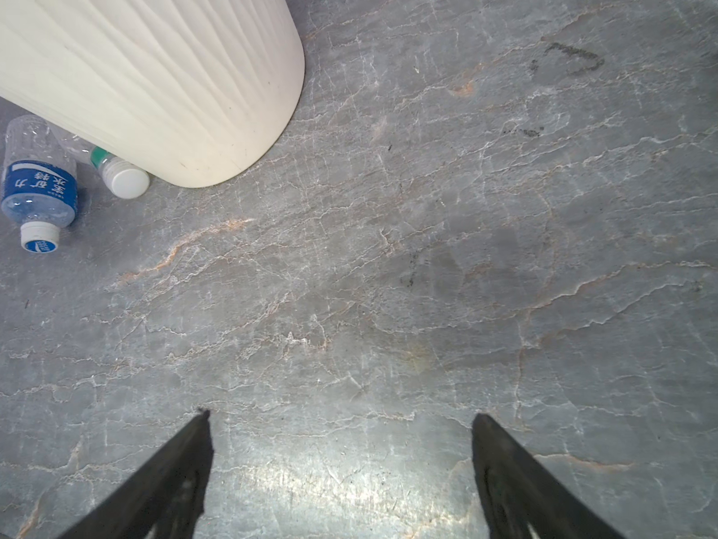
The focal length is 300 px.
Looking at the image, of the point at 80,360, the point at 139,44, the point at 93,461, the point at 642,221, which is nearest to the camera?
the point at 139,44

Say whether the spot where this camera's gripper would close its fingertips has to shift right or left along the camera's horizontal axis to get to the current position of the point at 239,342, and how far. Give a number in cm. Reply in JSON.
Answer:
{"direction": "left", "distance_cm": 9.9}

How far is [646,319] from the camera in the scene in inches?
7.83

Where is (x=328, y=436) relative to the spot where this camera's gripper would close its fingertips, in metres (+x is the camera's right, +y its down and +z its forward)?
(-0.017, 0.070, 0.134)

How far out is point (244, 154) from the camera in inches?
11.12

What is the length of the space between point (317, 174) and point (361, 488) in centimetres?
23.9

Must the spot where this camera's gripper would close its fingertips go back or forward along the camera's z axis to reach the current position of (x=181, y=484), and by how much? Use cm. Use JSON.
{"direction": "back", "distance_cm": 1.8}

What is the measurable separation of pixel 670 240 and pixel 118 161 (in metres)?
0.475

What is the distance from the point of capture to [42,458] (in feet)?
0.964

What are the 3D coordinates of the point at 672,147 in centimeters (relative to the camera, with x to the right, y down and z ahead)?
(21.1, -7.8, 21.5)

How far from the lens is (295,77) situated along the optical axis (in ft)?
0.946

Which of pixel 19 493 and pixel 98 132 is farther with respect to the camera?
pixel 19 493

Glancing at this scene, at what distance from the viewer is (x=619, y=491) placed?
0.610 feet

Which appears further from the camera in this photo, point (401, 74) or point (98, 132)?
point (401, 74)

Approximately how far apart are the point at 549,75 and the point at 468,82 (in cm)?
6.0

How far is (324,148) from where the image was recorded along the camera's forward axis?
0.931 feet

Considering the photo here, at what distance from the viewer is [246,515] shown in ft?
0.764

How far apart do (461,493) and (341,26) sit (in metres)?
0.398

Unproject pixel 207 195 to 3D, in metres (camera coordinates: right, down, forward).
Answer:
(-0.161, -0.074, 0.309)

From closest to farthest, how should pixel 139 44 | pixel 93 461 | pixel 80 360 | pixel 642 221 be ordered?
1. pixel 139 44
2. pixel 642 221
3. pixel 93 461
4. pixel 80 360

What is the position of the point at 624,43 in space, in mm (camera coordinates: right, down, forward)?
(201, -161, 236)

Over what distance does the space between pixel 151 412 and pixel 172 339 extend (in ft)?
0.208

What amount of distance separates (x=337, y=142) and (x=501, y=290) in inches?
7.29

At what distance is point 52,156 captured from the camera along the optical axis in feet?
1.055

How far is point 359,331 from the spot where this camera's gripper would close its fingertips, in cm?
14.5

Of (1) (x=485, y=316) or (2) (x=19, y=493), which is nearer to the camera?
(1) (x=485, y=316)

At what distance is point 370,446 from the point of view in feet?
0.727
